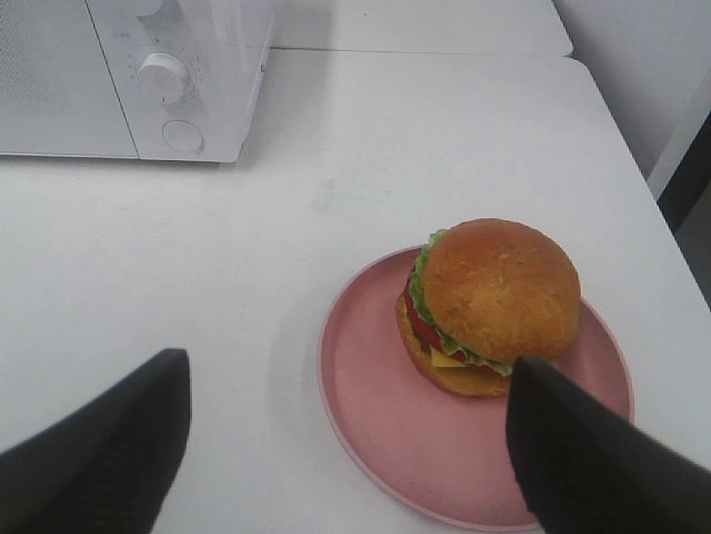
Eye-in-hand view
Which object is smaller, the round button seen at 181,136 or the burger seen at 490,297, in terms of real physical size?
(1) the burger
(2) the round button
Answer: 2
In the frame, is the pink plate seen at 430,444 to the right or to the left of the round button seen at 181,136?
(1) right
(2) left
Answer: 1
Given the location of the microwave seen at 107,78, what camera-frame translation (left/right, up/down, forward/back) would bring the burger seen at 490,297 to it?
(1) right by 11.0 inches, down by 6.5 inches, forward by 5.6 inches
(2) left by 11.0 inches, up by 6.5 inches, forward by 5.6 inches
(3) left by 11.0 inches, down by 6.5 inches, forward by 5.6 inches
(4) right by 11.0 inches, up by 6.5 inches, forward by 5.6 inches
Answer: 2
